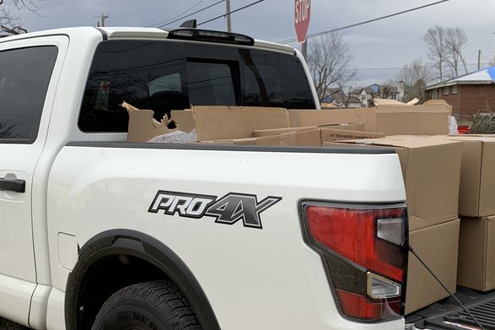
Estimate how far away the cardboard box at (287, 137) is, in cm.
309.0
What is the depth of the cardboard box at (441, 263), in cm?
274.6
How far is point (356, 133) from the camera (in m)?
3.113
